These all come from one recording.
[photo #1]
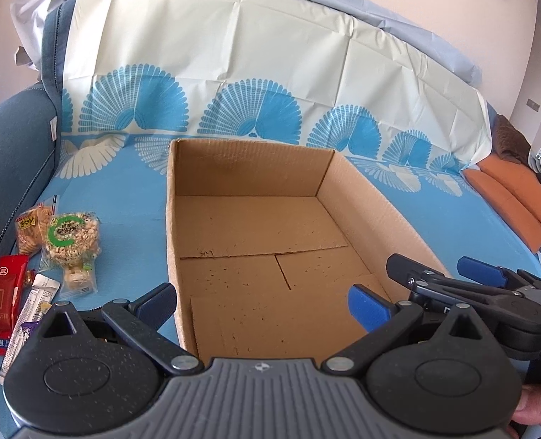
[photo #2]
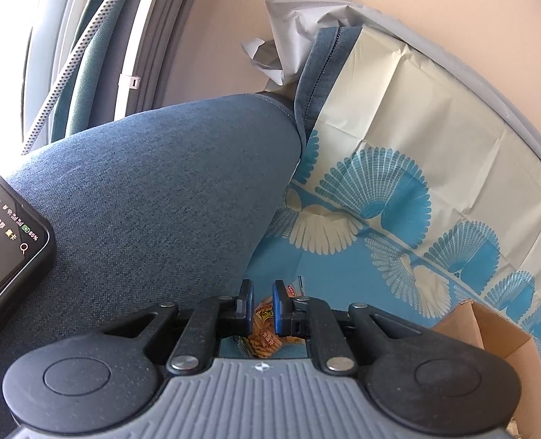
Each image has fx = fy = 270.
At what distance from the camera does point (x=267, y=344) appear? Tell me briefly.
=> Point (x=267, y=344) sits 251 mm from the camera.
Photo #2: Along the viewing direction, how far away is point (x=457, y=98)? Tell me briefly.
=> Point (x=457, y=98) appears at a camera distance of 419 mm.
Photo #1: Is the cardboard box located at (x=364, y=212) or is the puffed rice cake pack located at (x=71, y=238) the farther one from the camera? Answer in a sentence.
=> Comparing the puffed rice cake pack located at (x=71, y=238) and the cardboard box located at (x=364, y=212), the more distant object is the cardboard box.
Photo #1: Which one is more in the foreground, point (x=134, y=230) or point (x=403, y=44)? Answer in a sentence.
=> Of point (x=134, y=230) and point (x=403, y=44), the lower depth value goes to point (x=134, y=230).
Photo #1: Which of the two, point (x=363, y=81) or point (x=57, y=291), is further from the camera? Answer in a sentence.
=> Out of point (x=363, y=81) and point (x=57, y=291), the one further from the camera is point (x=363, y=81).
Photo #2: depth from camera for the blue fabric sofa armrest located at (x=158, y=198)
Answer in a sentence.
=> Measured from the camera, the blue fabric sofa armrest located at (x=158, y=198) is 145 mm away.
